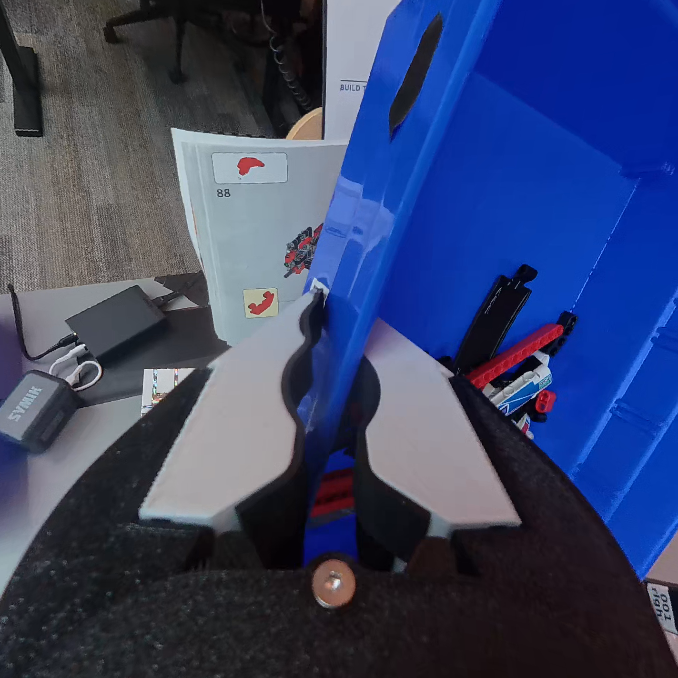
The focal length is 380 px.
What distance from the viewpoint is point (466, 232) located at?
20.1 cm

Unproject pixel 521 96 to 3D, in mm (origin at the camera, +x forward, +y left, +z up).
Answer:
(181, -86, 115)

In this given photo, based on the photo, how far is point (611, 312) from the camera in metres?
0.236

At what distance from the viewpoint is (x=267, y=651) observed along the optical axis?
46 mm

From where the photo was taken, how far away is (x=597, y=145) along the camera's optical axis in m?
0.207

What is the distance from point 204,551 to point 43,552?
24 millimetres

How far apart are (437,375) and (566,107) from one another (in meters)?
0.171

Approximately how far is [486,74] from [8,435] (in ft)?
1.635

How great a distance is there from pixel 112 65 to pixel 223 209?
2.145 metres

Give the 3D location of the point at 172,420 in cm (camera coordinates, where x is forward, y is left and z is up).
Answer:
(8.2, 3.6, -1.7)

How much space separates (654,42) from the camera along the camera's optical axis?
0.463 feet

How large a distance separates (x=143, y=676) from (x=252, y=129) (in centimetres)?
217.0

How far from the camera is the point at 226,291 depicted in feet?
1.151

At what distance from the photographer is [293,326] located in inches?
4.37

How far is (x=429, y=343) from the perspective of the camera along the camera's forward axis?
0.218 meters

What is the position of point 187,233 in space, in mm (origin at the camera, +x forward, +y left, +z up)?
(1468, 584, 409)

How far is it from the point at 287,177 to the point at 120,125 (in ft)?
5.884

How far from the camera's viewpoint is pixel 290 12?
136.7 cm
